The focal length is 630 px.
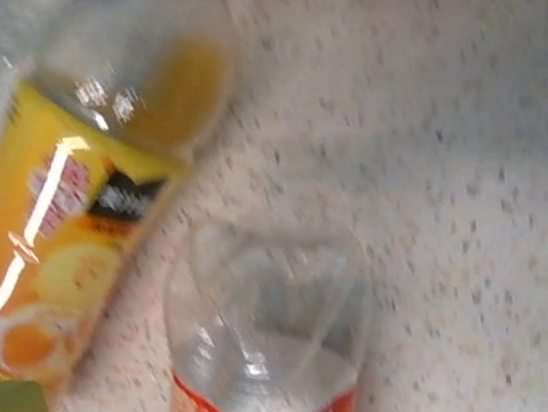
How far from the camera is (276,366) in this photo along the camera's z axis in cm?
16.2

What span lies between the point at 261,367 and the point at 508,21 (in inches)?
5.17

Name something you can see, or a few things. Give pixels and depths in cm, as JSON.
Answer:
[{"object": "orange-label bottle", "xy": [28, 270], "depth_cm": 20.6}]

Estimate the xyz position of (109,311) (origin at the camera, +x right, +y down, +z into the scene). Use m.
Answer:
(-0.064, 0.042, 0.259)

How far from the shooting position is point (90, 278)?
216 mm

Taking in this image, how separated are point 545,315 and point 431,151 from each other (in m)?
0.063

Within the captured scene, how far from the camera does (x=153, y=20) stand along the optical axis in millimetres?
201

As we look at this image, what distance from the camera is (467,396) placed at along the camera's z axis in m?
0.196

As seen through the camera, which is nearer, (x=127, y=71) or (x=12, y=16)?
(x=127, y=71)

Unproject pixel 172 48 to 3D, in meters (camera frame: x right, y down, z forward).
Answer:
(-0.032, -0.051, 0.204)

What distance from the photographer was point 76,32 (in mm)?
210

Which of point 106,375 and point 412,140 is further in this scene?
point 106,375

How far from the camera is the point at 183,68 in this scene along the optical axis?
208 mm

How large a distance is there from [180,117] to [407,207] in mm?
81

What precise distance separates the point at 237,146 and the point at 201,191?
23 mm

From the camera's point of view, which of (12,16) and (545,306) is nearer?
(545,306)

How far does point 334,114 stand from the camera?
0.220m

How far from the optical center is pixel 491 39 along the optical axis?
0.642ft
